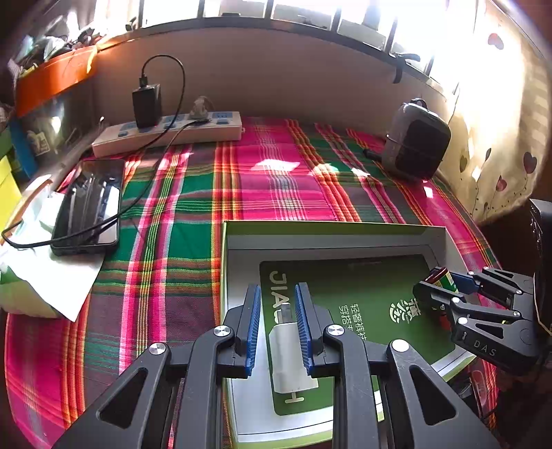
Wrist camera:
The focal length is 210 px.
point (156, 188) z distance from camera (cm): 21.0
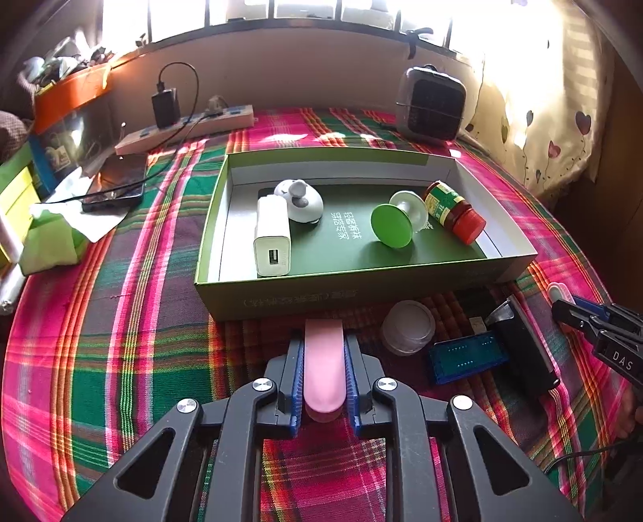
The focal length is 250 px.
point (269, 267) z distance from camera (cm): 14.6
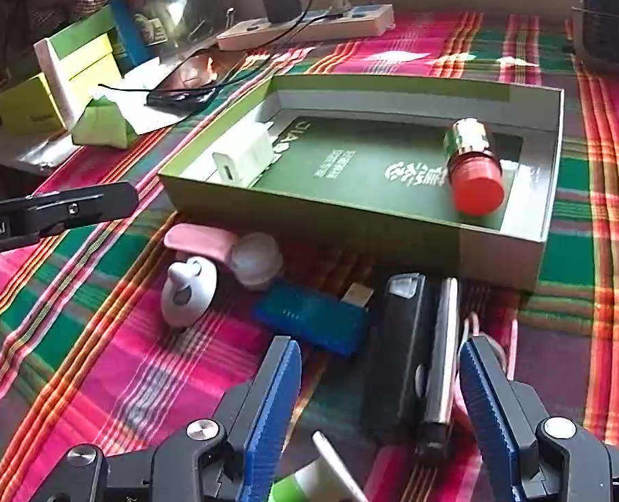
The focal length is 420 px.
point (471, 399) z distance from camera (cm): 9.8
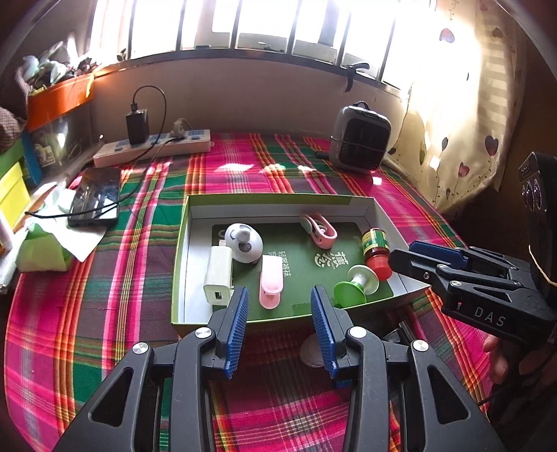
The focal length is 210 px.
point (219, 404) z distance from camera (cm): 11.6
